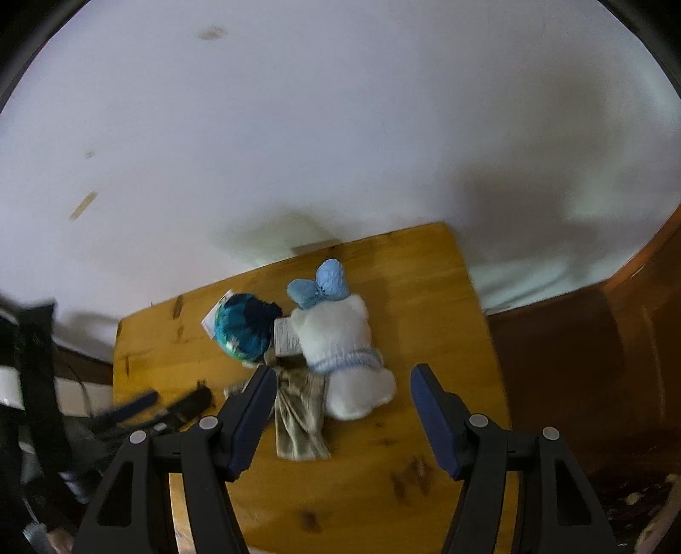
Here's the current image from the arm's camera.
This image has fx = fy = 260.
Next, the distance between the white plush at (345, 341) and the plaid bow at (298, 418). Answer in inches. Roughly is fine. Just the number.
4
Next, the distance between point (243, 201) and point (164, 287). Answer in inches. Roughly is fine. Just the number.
9
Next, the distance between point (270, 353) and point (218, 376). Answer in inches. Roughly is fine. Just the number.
4
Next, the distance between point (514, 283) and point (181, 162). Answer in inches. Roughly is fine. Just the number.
28
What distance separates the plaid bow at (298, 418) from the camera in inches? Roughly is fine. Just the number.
9
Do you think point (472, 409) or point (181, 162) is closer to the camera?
point (181, 162)
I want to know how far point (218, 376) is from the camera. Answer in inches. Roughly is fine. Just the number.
12
